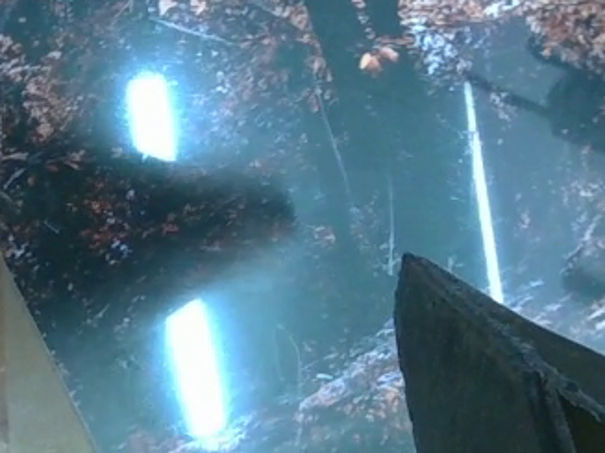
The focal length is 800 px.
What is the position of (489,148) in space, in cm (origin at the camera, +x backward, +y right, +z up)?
(-19.5, 4.3, 1.9)

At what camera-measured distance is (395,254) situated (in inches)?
7.43

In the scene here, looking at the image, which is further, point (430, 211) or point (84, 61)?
point (430, 211)

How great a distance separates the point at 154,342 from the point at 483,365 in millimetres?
77

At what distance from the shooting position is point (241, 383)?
0.18 metres

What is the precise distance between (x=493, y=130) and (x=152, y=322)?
0.300ft

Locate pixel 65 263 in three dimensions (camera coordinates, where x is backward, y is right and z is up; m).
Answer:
(-0.151, -0.046, -0.007)

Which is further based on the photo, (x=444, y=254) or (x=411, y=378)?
(x=444, y=254)

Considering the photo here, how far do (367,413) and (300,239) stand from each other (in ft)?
0.16

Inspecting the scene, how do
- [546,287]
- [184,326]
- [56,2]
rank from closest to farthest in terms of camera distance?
[56,2]
[184,326]
[546,287]

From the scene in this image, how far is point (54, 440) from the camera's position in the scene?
0.531ft

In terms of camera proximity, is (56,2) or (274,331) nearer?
(56,2)

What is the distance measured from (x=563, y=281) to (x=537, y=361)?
0.407 ft

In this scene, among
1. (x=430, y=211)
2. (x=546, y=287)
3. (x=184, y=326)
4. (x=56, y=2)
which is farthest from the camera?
(x=546, y=287)

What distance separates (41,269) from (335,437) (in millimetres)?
83

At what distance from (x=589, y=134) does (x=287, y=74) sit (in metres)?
0.09

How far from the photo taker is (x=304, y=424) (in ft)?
0.62

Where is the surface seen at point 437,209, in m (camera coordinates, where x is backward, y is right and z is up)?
(-0.192, 0.031, 0.004)

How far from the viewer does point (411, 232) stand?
190 millimetres

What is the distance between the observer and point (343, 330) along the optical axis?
0.19 metres

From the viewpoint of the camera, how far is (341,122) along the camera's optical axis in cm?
17.2

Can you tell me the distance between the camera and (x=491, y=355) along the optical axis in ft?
0.35

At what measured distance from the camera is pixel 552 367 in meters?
0.10
